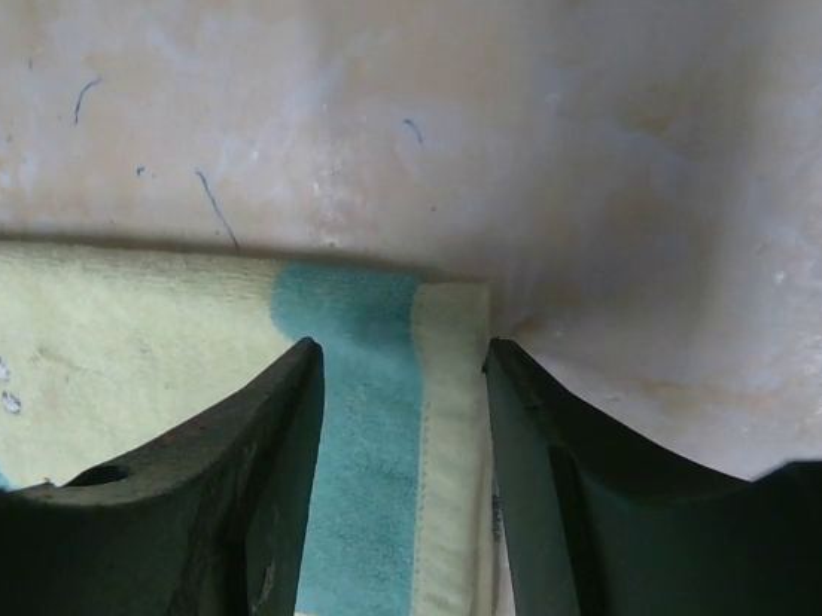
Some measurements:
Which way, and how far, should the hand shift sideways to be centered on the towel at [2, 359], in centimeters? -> Left by 15 cm
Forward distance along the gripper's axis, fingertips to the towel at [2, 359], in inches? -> Around 2 in
